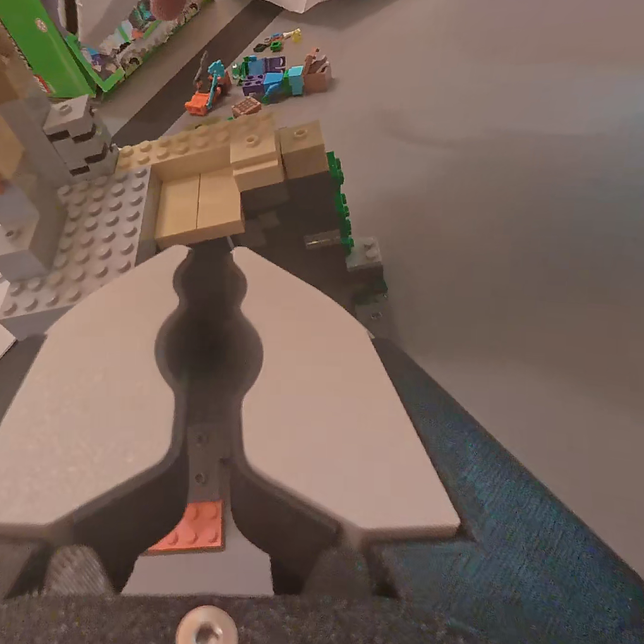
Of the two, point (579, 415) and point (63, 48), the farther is point (63, 48).
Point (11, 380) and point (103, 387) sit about 0.6 inches from each other.
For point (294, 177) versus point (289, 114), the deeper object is point (289, 114).
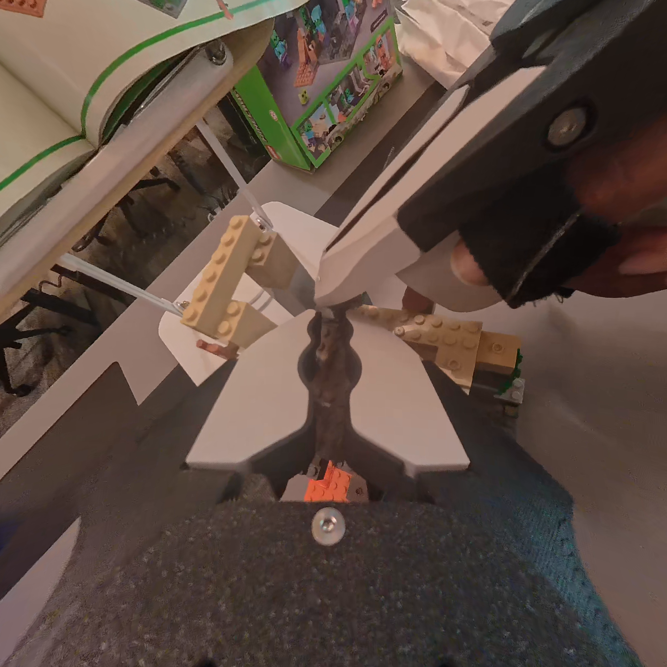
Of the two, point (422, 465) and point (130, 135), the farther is point (130, 135).
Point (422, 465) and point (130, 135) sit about 8.8 inches from each other.
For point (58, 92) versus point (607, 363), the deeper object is point (607, 363).
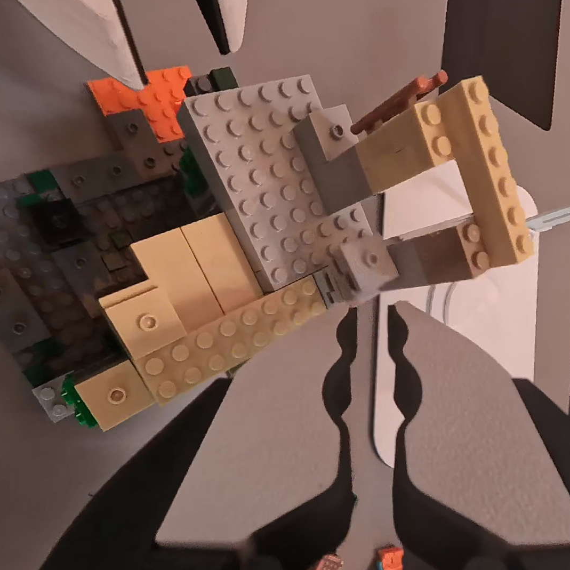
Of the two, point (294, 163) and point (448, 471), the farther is point (294, 163).
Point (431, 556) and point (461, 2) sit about 15.6 inches from each other.
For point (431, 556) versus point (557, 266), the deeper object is point (557, 266).
